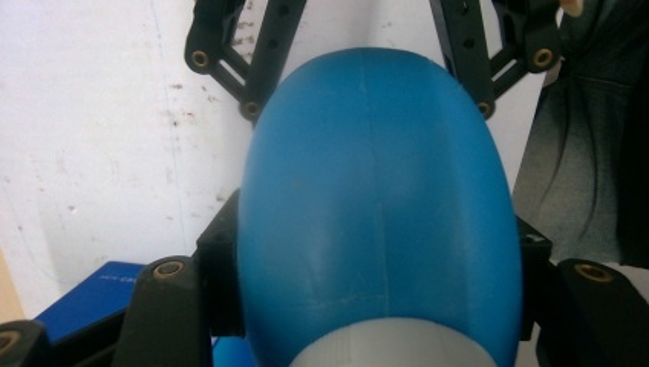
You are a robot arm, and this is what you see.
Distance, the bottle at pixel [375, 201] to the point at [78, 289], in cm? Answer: About 34.6 cm, straight-line.
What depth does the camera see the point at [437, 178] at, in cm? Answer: Approximately 6.5 cm.
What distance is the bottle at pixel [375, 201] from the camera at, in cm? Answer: Depth: 6.5 cm.
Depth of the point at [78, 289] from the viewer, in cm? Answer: That's 30.2 cm.
